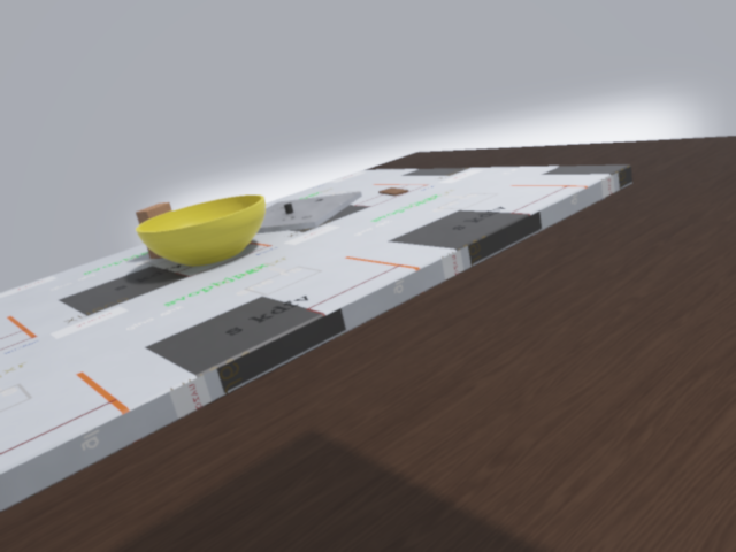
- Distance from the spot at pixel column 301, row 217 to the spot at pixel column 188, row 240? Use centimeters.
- Approx. 23.1 centimetres.
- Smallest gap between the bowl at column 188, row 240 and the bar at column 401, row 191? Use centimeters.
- Approx. 23.8 centimetres.
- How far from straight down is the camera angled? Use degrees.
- Approx. 72 degrees.
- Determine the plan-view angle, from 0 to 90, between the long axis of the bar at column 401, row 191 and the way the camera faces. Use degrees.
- Approx. 23 degrees.
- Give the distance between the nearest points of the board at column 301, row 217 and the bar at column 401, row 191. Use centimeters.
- Approx. 3.0 centimetres.
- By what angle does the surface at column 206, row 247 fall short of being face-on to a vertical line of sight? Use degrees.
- Approx. 52 degrees.
